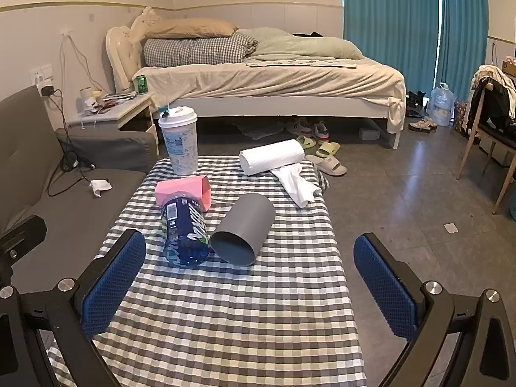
How long is the plain grey cup, in meters?
Answer:
0.116
Does the plain grey cup measure wider than 0.12 metres across? Yes or no?
Answer:
No.
Which is at a greater distance from the camera, the blue bottle or the cloth @ (209,50)?
Answer:
cloth
